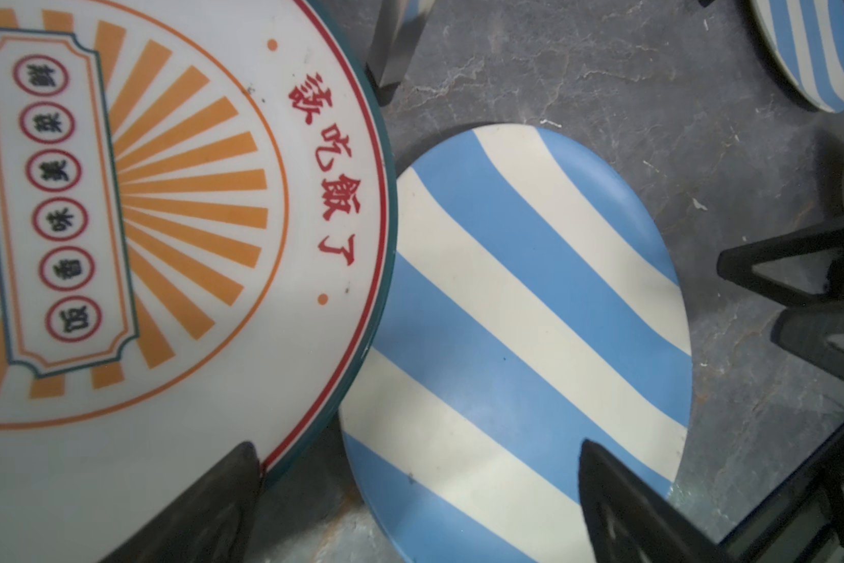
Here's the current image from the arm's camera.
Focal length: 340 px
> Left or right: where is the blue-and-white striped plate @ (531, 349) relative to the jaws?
right
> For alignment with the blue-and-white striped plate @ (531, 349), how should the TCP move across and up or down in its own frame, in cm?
right 5.6 cm, down 2.3 cm
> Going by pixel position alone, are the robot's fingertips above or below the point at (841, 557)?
above
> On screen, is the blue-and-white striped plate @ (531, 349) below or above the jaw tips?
above
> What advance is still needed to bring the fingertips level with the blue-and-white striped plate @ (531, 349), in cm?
7.0 cm
